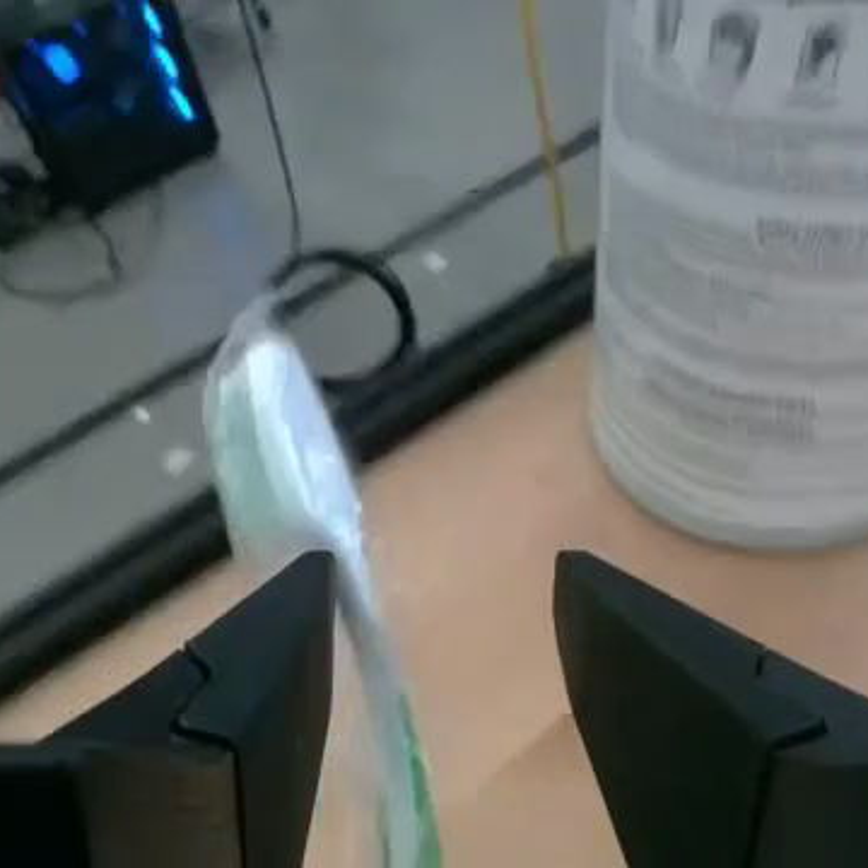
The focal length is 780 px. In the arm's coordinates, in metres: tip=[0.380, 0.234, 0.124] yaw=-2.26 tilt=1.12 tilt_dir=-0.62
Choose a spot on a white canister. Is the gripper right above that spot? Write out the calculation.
White canister: pixel (861, 143)
Spot straight below the gripper: (483, 854)
Gap right in the image: about 0.081 m
Gap up in the image: about 0.070 m
Image right, in the arm's axes = (cos(yaw), sin(yaw)) = (cos(-2.26), sin(-2.26)) = (-0.636, -0.772)
Image up, in the arm's axes = (-sin(yaw), cos(yaw)) = (0.772, -0.636)
Move = gap right * image right + gap up * image up = 0.081 * (-0.636, -0.772) + 0.070 * (0.772, -0.636) = (0.003, -0.107) m
Goal = tip + move = (0.380, 0.234) + (0.003, -0.107) = (0.383, 0.127) m
Distance to move = sqrt(0.003^2 + (-0.107)^2) = 0.107 m
Lined up (within 0.02 m)? 0.107 >= 0.02, so no
